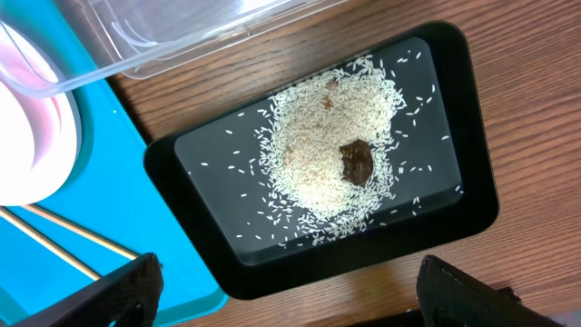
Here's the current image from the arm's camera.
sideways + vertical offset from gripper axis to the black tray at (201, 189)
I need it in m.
It's 0.091 meters left and 0.080 meters down in the gripper's frame.
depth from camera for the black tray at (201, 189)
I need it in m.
It's about 0.304 meters away.
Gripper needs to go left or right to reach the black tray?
Left, judging by the image.
